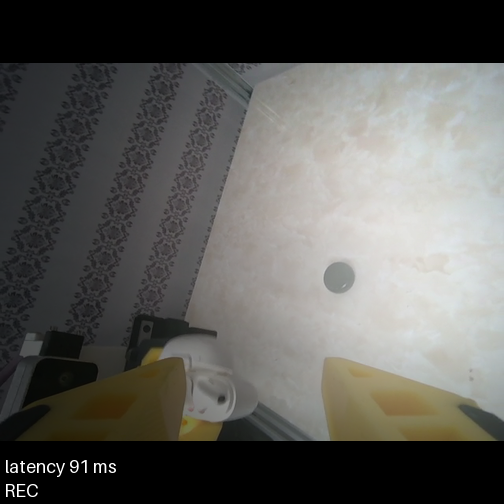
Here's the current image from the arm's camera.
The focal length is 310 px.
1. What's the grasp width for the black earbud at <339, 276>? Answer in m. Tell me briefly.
About 0.048 meters.
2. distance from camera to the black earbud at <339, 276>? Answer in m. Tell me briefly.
0.467 meters from the camera.
